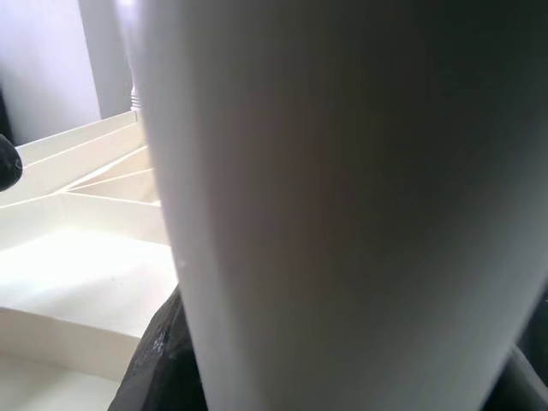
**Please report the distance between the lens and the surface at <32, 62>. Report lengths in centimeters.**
Around 82.1 cm.

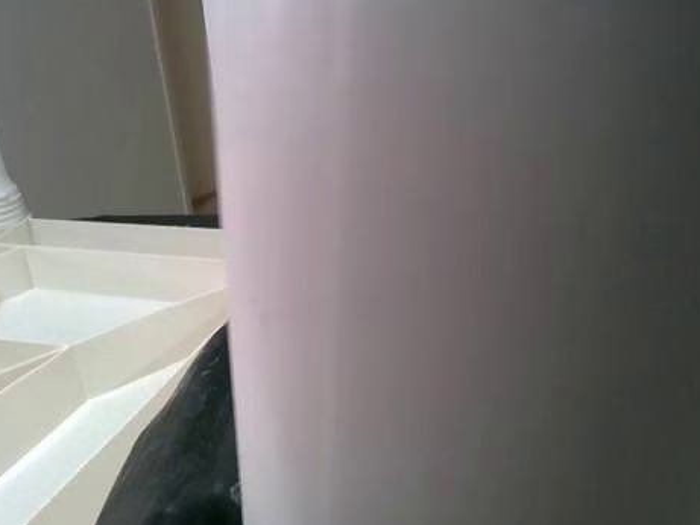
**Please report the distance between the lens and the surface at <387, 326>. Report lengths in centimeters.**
Around 6.2 cm.

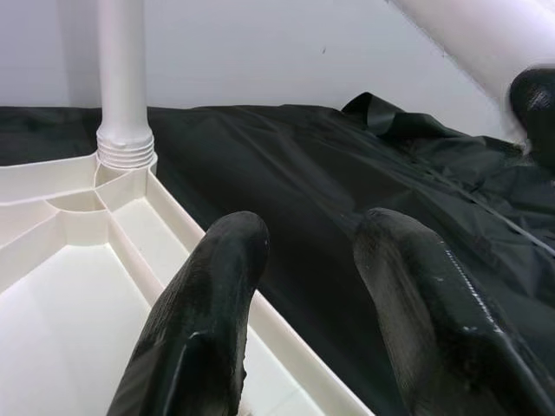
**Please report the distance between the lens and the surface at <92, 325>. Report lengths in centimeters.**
Around 24.9 cm.

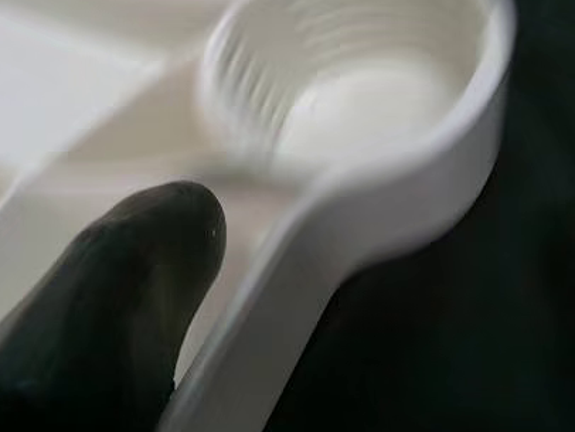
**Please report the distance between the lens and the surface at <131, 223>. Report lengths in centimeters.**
Around 7.8 cm.

